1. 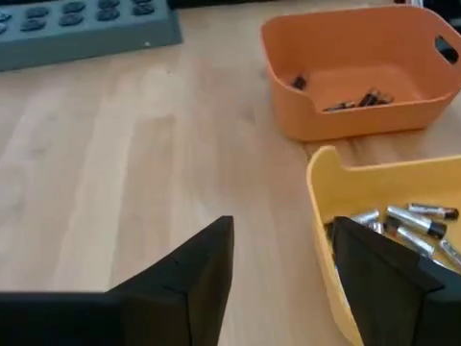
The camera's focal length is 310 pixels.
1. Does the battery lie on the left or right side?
right
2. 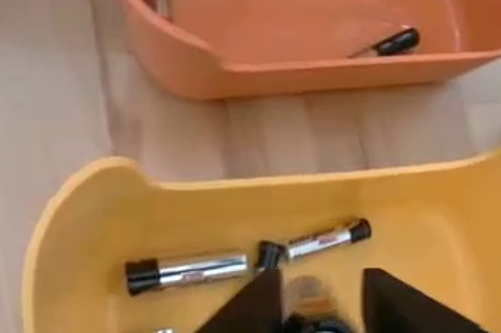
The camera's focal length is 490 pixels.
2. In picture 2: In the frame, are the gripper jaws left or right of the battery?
right
